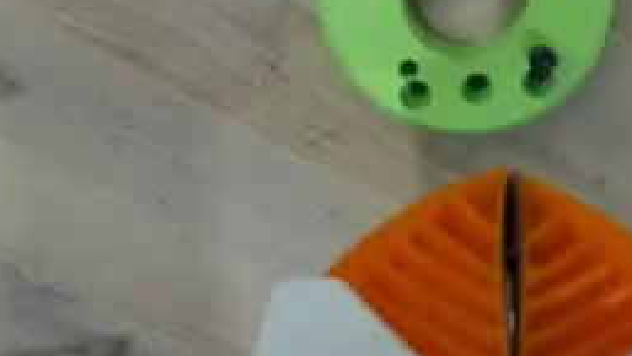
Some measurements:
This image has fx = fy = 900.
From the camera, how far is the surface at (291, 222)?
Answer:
~32.7 centimeters
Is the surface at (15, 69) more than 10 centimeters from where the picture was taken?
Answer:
yes
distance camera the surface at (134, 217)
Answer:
~33.7 centimeters
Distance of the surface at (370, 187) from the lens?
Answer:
~31.7 centimeters
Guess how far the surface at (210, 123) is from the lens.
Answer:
~31.7 centimeters
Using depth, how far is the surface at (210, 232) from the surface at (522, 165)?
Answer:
~11.4 centimeters
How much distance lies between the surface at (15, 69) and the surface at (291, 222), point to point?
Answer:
~10.2 centimeters
